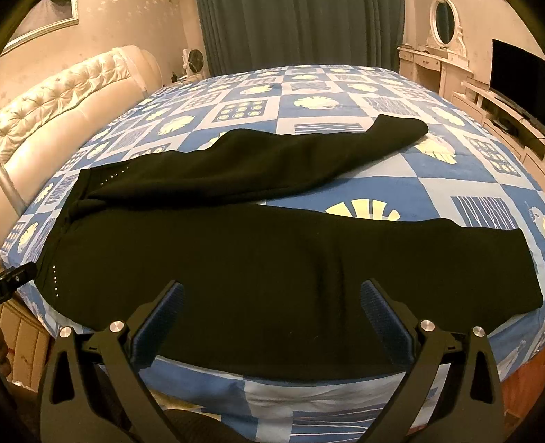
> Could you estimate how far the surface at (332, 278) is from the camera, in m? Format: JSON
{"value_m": 0.178}
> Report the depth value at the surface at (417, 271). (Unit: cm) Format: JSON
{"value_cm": 16.3}
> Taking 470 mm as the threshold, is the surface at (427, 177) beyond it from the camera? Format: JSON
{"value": false}
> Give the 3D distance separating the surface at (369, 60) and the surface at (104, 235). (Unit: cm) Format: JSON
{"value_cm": 331.2}
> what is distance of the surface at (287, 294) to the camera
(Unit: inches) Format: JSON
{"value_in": 6.9}
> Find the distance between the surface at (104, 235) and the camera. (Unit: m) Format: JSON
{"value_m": 0.255}
